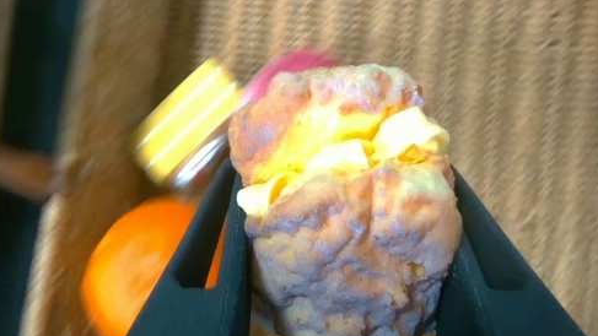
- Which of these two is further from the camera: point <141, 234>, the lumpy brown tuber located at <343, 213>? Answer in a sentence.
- Of point <141, 234> and the lumpy brown tuber located at <343, 213>, the one sitting further away is point <141, 234>.
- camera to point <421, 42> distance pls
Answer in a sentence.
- From the viewpoint of this photo, point <421, 42> is 23.6 cm away.
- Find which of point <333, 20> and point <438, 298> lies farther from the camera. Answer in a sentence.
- Between point <333, 20> and point <438, 298>, the one lying at greater depth is point <333, 20>.
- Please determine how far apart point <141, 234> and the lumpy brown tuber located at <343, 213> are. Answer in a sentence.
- Taking depth into account, point <141, 234> and the lumpy brown tuber located at <343, 213> are 12.4 cm apart.
